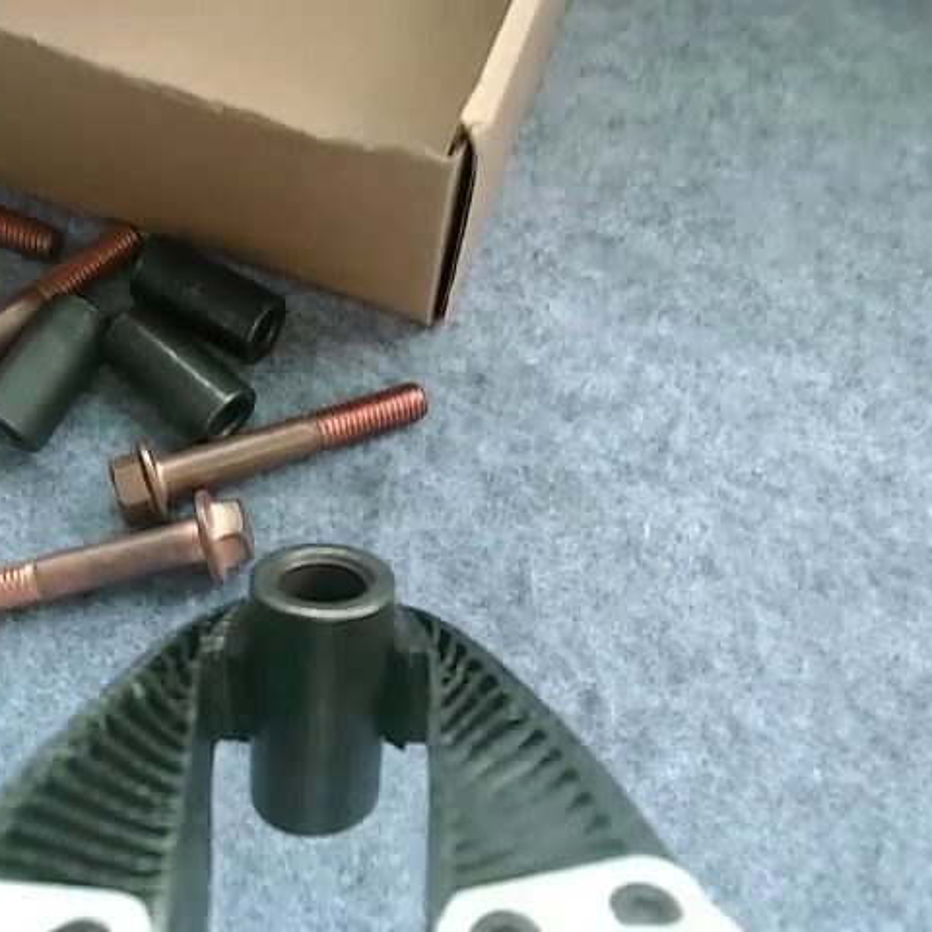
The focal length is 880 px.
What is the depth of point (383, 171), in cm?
17.3
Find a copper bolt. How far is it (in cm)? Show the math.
Location: (148, 484)
Edges: (115, 490), (418, 420)
Size in the image = √((418 - 115)² + (490 - 420)²) = 311 px
Actual size ≈ 7.1 cm
Depth = focal length · actual size / size in the image = 880 · 7.1 / 311 = 20.1 cm
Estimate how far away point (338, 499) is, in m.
0.206
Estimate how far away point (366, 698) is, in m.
0.114
